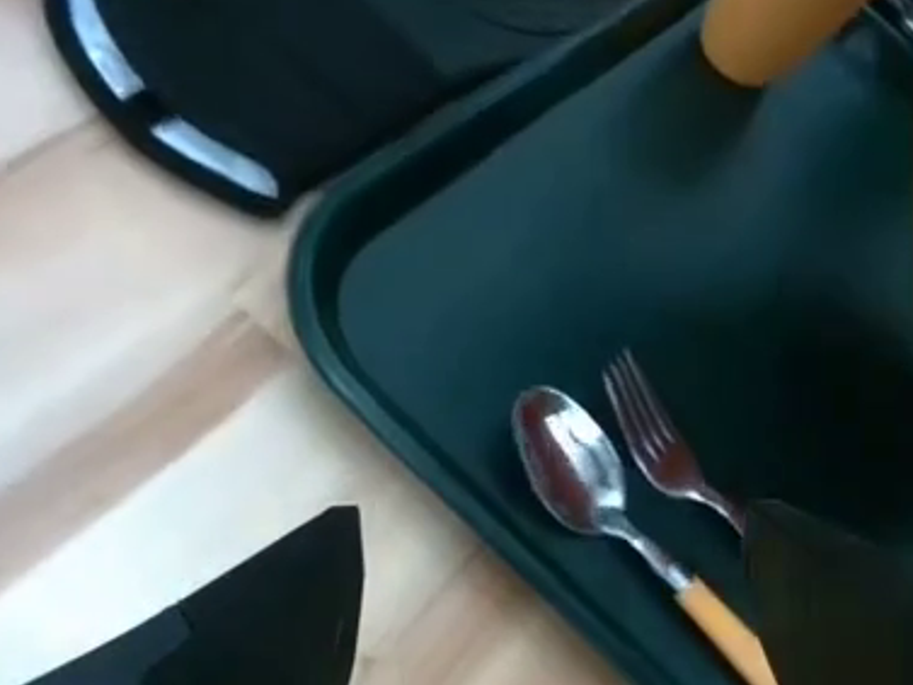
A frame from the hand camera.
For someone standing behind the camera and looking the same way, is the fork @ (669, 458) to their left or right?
right
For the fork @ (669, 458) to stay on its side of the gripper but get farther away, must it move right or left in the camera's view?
right
